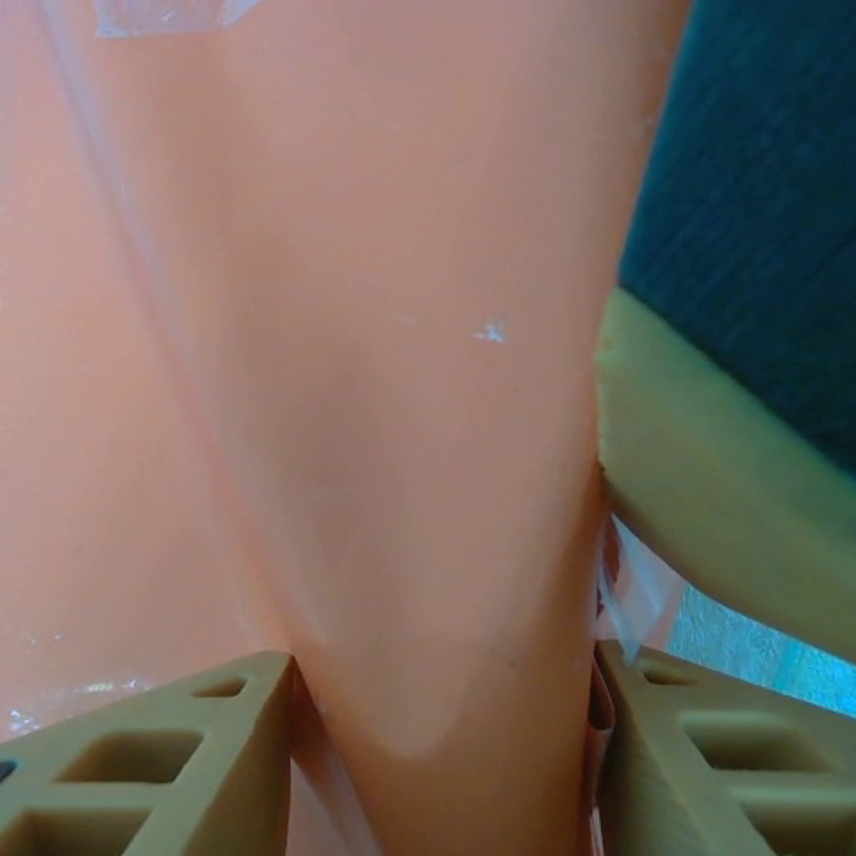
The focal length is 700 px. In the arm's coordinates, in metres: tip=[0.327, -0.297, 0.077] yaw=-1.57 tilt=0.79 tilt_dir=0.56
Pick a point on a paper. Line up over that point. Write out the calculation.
Paper: at (316, 357)
Spot straight below the gripper: (439, 677)
Gap right in the picture ≈ -0.005 m
Gap up in the picture ≈ 0.040 m
Picture right, in the arm's axes = (cos(yaw), sin(yaw)) = (cos(-1.57), sin(-1.57)) = (0.001, -1.000)
Picture up, in the arm's axes = (-sin(yaw), cos(yaw)) = (1.000, 0.001)
Move = gap right * picture right + gap up * picture up = -0.005 * (0.001, -1.000) + 0.040 * (1.000, 0.001) = (0.040, 0.005) m
Target = tip + move = (0.327, -0.297) + (0.040, 0.005) = (0.367, -0.292) m
Length of the move = sqrt(0.040^2 + 0.005^2) = 0.040 m
Already lined up (within 0.02 m)? 0.040 >= 0.02, so no
